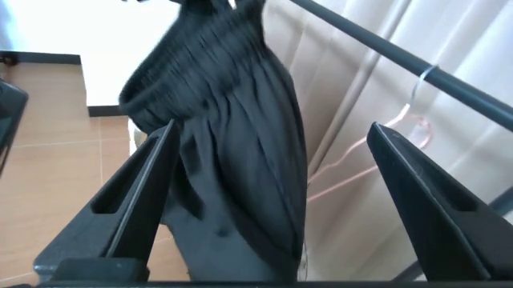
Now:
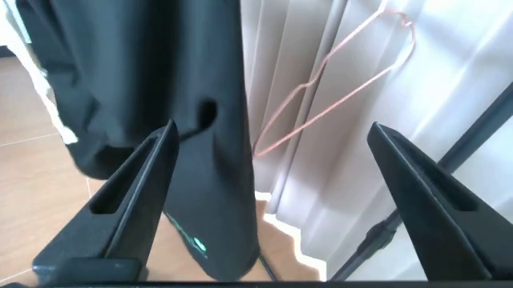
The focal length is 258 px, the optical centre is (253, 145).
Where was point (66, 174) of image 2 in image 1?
[82, 182]
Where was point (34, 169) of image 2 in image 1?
[54, 173]
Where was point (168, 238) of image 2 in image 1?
[168, 261]
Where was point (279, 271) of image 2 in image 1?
out of view
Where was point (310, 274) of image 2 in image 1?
out of view
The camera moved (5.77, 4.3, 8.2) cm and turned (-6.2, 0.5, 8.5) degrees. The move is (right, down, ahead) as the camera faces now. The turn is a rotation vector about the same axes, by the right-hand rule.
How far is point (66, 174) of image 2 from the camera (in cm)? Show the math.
Same point in image 1: (82, 182)
Lens distortion: small
Corrected for the turn = (82, 182) rotated by (6.2, -0.5, -8.5) degrees = (87, 179)
Parallax in x = 87 - 66 = 21 px
Pixels from centre = 87 - 253 = -166 px
Depth = (focal length × move right - pixels from centre × move ahead) / parallax = (258 × 5.77 - (-166) × 8.2) / 21 = (1488.66 - (-1361.2)) / 21 = 2849.86 / 21 = 135.7 cm
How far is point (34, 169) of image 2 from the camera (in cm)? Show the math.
Same point in image 1: (54, 173)
Lens distortion: small
Corrected for the turn = (54, 173) rotated by (6.2, -0.5, -8.5) degrees = (57, 174)
Parallax in x = 57 - 34 = 23 px
Pixels from centre = 57 - 253 = -196 px
Depth = (focal length × move right - pixels from centre × move ahead) / parallax = (258 × 5.77 - (-196) × 8.2) / 23 = (1488.66 - (-1607.2)) / 23 = 3095.86 / 23 = 134.6 cm
